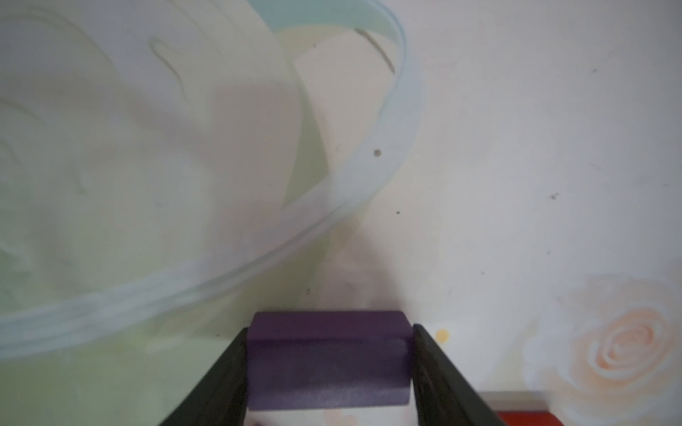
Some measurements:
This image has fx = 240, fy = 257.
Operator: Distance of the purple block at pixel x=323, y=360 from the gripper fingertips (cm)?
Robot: 1.2 centimeters.
